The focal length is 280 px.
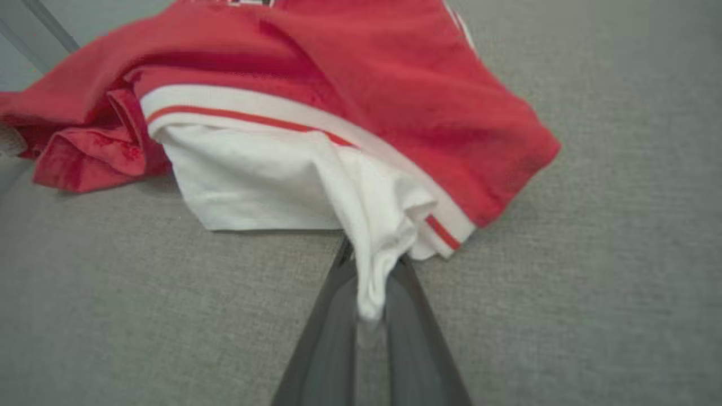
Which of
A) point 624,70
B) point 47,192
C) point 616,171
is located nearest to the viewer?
point 616,171

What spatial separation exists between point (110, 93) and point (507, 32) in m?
0.234

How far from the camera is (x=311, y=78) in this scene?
0.113m

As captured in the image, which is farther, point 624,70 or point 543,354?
point 624,70

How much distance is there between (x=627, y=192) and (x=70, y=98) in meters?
0.288

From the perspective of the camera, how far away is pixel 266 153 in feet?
0.336

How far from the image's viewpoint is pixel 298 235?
12.4 cm

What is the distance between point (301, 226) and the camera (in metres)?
0.123

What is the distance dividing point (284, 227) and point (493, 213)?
8.5 cm

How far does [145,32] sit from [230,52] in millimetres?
50

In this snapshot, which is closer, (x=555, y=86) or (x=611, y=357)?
(x=611, y=357)

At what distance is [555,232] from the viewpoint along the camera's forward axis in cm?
10.3

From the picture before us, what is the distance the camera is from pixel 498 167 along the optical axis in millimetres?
89

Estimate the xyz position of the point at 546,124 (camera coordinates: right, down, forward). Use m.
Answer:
(0.090, -0.037, 0.131)

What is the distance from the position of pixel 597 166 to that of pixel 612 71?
0.073m

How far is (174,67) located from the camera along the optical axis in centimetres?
11.8

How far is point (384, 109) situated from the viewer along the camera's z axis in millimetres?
98

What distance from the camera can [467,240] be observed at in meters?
0.108

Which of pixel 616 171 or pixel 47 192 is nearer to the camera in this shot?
pixel 616 171

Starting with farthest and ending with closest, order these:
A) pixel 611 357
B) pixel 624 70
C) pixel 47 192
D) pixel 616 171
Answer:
pixel 47 192
pixel 624 70
pixel 616 171
pixel 611 357

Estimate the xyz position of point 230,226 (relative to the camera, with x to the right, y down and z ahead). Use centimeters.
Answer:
(-5.9, 1.1, 12.8)

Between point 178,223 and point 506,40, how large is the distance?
0.225m

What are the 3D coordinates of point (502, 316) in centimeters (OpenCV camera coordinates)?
(4.9, 3.9, 9.4)
